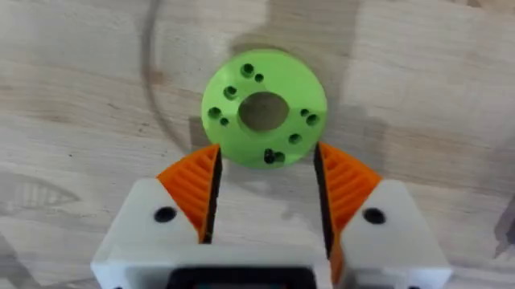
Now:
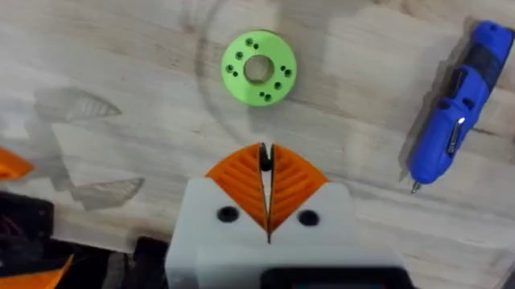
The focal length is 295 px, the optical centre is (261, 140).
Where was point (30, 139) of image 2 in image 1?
out of view
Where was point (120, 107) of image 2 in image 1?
[76, 192]
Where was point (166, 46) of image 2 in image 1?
[124, 105]
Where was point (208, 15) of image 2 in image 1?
[182, 53]
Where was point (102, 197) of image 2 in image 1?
out of view
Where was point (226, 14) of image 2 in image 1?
[211, 48]
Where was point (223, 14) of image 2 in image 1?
[205, 47]
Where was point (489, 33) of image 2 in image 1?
out of view
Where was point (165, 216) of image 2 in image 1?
out of view
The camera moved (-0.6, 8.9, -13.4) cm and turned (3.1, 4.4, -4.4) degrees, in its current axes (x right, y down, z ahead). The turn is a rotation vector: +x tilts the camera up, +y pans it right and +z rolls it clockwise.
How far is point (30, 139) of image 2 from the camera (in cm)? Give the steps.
In image 1: out of view, so can't triangulate
Depth ~ 39.4 cm
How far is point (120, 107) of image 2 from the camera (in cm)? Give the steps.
In image 1: (76, 192)
Lens distortion: small
Without the rotation = (76, 192) rotated by (-3.1, -4.4, 4.4) degrees = (36, 196)
Shift in y = 196 - 107 = 89 px
Pixels from centre = 196 - 140 = 56 px
Depth = (focal length * move down - pixels from centre * move ahead) / shift = (295 * 8.9 - 56 * (-13.4)) / 89 = (2625.5 - (-750.4)) / 89 = 3375.9 / 89 = 37.9 cm
